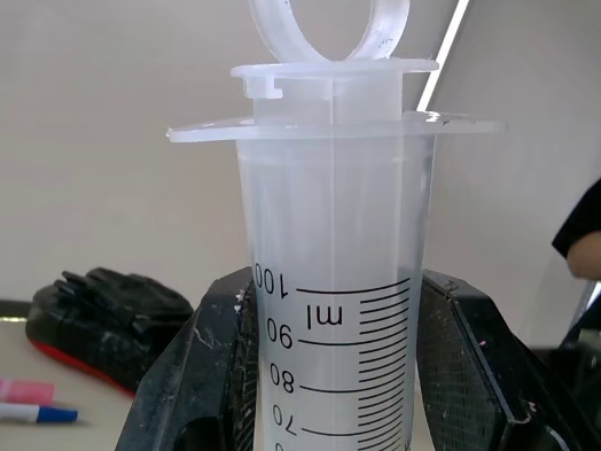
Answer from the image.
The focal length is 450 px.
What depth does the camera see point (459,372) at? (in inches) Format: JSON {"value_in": 2.8}
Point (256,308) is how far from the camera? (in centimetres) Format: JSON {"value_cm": 9.0}
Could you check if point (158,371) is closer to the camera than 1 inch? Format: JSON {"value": false}
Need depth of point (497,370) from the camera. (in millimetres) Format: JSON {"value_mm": 64}
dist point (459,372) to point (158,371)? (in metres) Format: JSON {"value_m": 0.046}
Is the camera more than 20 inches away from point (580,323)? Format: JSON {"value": true}
